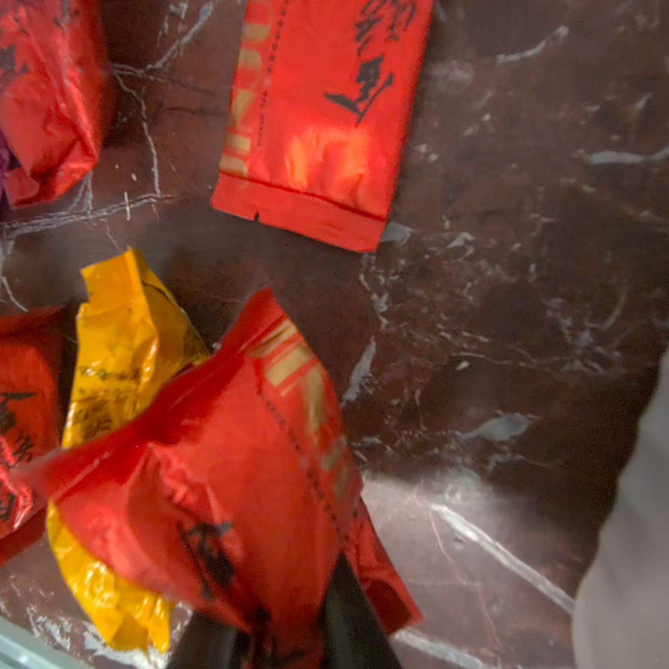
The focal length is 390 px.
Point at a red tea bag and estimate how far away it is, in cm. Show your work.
Pixel: (329, 58)
Edge pixels: (232, 92), (407, 128)
Size in the image = sqrt((407 - 232)**2 + (128 - 92)**2) = 179 px
Actual size ~ 5.0 cm
Depth = focal length * actual size / size in the image = 390 * 5.0 / 179 = 10.9 cm
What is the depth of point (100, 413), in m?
0.10
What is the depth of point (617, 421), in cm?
10.7
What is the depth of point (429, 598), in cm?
13.4
